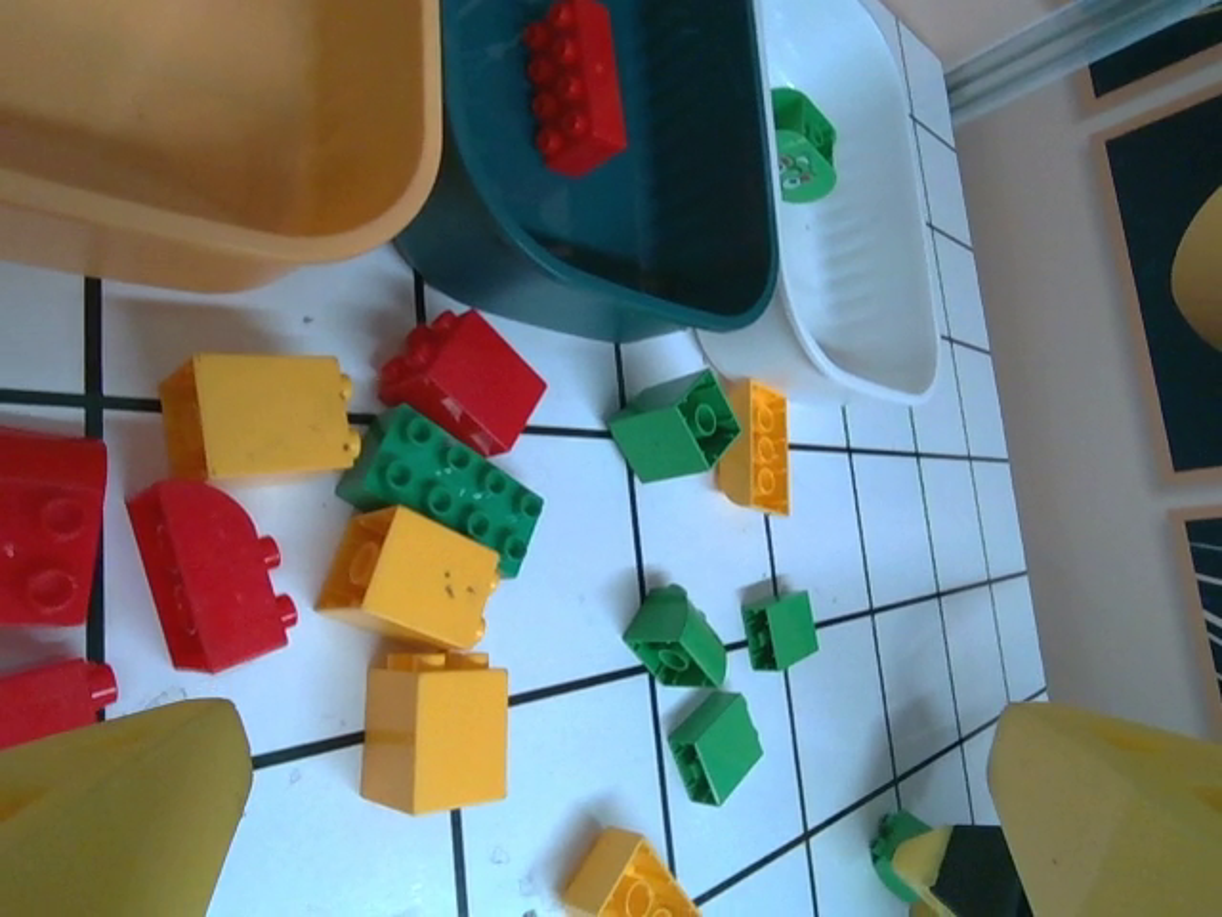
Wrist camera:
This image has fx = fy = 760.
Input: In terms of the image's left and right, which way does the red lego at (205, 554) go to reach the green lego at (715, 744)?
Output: right
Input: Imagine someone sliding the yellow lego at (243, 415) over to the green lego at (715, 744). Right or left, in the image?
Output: right
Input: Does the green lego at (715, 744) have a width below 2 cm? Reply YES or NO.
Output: NO
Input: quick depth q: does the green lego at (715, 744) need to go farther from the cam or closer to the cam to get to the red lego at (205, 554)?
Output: closer
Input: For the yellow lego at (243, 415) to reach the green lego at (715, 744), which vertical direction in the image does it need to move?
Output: down
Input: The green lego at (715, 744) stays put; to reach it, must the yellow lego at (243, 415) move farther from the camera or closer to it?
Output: farther
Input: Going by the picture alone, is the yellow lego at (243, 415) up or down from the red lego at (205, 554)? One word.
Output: up
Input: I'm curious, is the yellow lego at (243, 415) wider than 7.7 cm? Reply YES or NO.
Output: NO
